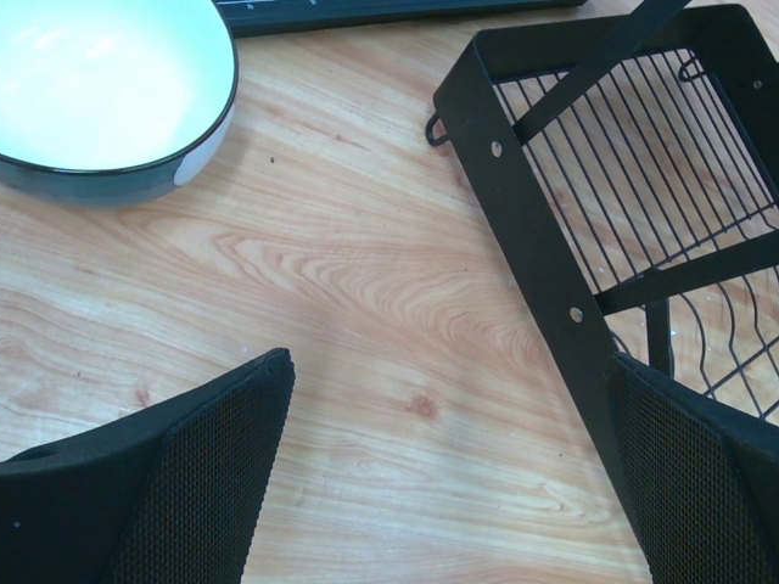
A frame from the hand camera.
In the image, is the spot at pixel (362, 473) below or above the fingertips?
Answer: below
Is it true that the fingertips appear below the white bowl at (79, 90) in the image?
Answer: yes
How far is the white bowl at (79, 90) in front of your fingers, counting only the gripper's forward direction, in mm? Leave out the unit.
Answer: 127
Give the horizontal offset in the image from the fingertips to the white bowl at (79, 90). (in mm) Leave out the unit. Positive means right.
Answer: -161
